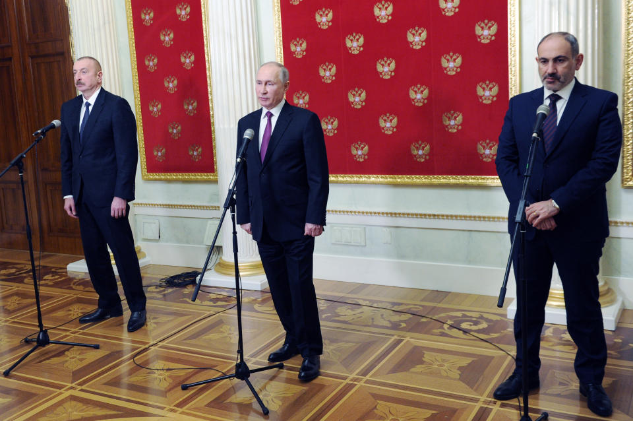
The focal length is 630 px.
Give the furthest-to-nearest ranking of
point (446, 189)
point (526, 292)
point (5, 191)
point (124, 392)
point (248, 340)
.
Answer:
1. point (5, 191)
2. point (446, 189)
3. point (248, 340)
4. point (124, 392)
5. point (526, 292)

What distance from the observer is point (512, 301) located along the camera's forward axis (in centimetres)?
413

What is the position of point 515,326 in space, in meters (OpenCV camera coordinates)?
(0.88, 0.52, 2.80)

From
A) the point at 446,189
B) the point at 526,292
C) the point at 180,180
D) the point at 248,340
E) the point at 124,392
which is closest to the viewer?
the point at 526,292

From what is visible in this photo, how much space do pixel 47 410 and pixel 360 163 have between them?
273cm

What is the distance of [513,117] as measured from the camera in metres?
2.68

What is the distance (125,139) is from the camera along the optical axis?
388 cm

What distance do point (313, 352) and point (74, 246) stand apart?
3971mm

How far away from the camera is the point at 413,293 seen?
4.54 meters

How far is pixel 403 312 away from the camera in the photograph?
4.12 meters

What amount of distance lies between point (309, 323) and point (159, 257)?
3.07 metres

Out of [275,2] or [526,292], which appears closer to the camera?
[526,292]

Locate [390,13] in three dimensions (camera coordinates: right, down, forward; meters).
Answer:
(0.52, -1.38, 4.42)

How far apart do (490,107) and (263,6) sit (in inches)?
77.7

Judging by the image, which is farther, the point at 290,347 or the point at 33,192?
the point at 33,192

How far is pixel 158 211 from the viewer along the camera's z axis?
5859 millimetres

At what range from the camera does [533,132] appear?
2203 mm

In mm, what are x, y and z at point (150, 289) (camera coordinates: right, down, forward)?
(-1319, 624, 4996)

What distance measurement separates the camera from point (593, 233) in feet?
8.50

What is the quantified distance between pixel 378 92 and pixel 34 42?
3.66 meters

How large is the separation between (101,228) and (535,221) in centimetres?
274

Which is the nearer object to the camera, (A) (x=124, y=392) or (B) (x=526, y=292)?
(B) (x=526, y=292)

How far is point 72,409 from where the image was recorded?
115 inches
